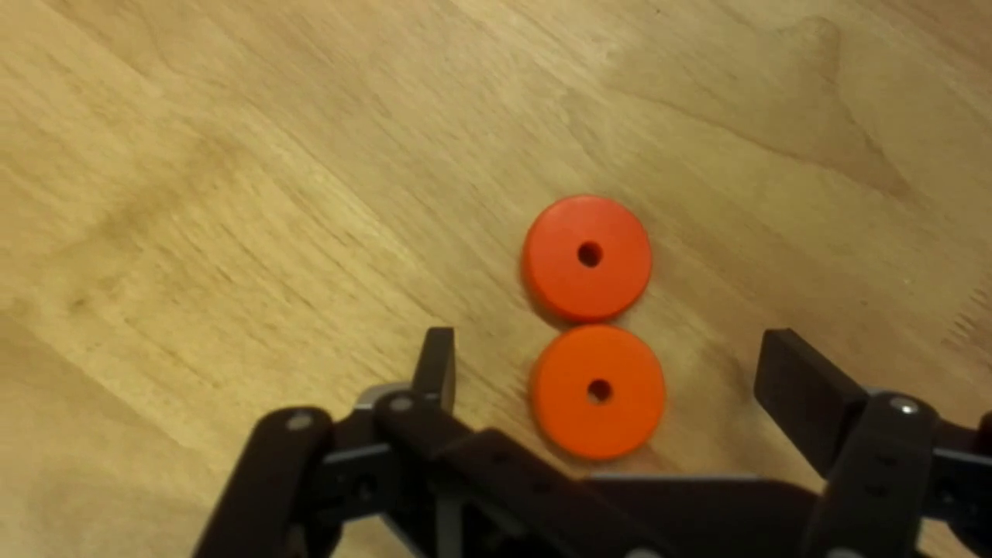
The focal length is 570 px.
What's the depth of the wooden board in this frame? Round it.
approximately 17 cm
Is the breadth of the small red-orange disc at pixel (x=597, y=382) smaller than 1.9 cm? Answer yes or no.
no
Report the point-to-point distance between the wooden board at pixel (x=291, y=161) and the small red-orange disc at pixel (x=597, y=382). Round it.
approximately 11 cm
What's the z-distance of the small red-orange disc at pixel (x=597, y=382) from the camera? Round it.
approximately 16 cm
